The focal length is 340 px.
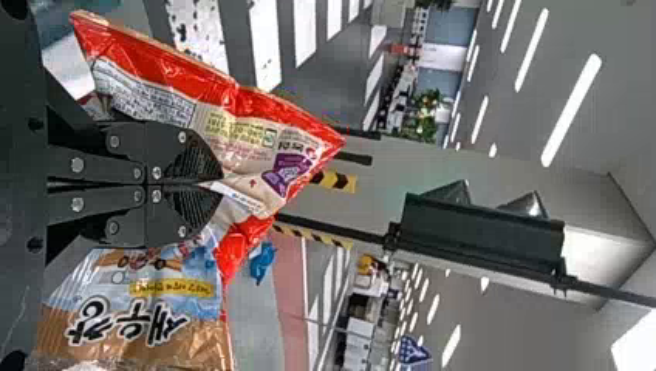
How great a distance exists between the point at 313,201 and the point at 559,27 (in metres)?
4.164

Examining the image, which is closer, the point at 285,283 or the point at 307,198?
the point at 307,198

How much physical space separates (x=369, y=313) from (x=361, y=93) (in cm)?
764.5

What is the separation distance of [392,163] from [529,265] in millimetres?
1341

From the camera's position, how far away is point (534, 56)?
5.121 meters

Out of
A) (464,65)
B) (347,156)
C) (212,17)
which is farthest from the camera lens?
(464,65)

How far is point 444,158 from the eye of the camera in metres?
2.765

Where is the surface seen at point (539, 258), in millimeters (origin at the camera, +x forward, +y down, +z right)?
(1527, 345, 967)

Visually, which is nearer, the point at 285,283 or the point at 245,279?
the point at 245,279

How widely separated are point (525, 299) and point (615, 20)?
292.9cm

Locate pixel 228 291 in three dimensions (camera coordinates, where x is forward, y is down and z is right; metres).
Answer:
(2.596, 0.835, -0.776)

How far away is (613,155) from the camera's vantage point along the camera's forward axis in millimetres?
2637

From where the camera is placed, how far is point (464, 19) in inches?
490.35

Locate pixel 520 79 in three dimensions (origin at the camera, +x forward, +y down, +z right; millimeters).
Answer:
(5552, -1744, 3206)

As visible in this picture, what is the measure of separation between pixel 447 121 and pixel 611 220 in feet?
39.237

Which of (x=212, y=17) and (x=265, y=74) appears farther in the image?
(x=265, y=74)

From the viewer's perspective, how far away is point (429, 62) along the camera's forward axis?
13472 millimetres

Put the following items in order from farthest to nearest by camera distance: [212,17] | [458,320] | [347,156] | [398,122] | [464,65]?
[464,65] → [398,122] → [458,320] → [347,156] → [212,17]

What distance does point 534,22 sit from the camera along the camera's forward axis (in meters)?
5.522

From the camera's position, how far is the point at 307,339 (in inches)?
237.77

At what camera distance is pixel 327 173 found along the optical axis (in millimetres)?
2532

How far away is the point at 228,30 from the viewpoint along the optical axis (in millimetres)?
1930

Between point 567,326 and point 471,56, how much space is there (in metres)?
11.484
